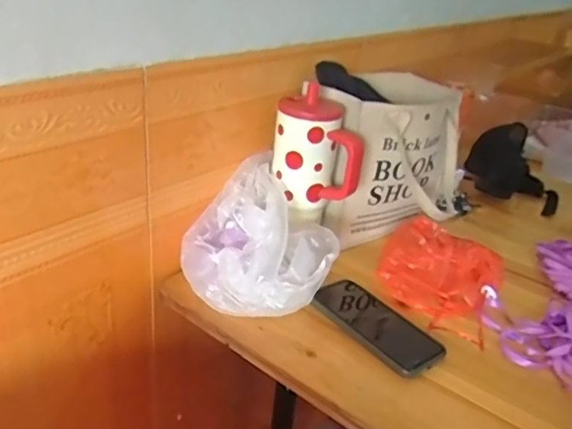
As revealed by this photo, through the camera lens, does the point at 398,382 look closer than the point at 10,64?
No

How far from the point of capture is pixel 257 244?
0.636 metres

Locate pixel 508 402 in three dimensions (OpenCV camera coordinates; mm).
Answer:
(234, 197, 558)

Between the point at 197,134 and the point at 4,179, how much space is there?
0.795 feet

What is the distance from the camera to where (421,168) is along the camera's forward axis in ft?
2.696

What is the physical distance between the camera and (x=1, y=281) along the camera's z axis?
0.520 metres

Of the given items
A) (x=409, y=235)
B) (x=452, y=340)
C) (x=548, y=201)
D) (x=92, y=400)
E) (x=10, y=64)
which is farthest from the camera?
(x=548, y=201)

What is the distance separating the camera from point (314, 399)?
548mm

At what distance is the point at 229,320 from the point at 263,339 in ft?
0.157

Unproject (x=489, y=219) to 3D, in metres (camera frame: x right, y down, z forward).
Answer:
(0.365, 0.009, 0.953)

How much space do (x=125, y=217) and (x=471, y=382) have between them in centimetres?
43.0

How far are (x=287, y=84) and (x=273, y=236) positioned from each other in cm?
28.1

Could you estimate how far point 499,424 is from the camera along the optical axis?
1.755 feet

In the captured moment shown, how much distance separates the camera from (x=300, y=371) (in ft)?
1.870

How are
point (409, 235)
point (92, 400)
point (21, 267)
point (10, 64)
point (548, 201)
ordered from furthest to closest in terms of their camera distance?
1. point (548, 201)
2. point (409, 235)
3. point (92, 400)
4. point (21, 267)
5. point (10, 64)

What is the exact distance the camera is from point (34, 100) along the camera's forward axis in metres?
0.479

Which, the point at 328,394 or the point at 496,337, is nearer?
the point at 328,394

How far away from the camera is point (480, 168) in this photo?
1.113 metres

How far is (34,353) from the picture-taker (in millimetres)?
584

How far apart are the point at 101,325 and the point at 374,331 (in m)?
0.453

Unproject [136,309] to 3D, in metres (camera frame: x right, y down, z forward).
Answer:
(-0.191, 0.121, 0.679)

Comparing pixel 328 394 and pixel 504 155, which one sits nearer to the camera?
pixel 328 394

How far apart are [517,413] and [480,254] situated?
26.9 centimetres
